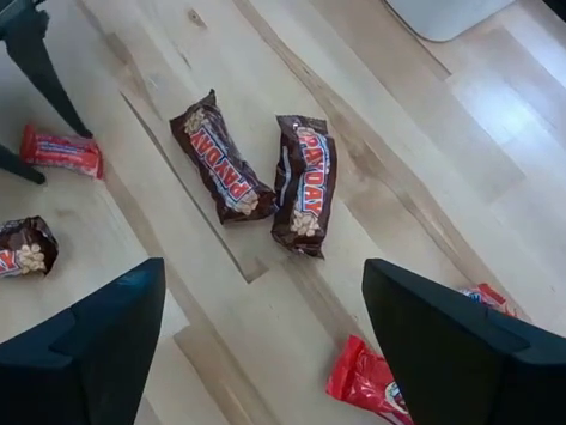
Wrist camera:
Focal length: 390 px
[request] What distance lies between the red candy located at [73, 153] and the tips of the gripper? Roughly is fine.
[reply] around 20 cm
[request] Exercise: find the lateral displacement from the fingertips to the brown PayDay bar located at [8, 250]. Roughly is fine.
[reply] left: 14 cm
[request] How far is it, along the gripper's heading, from the fingertips to the brown PayDay bar located at [8, 250]? Roughly is fine.
[reply] around 10 cm
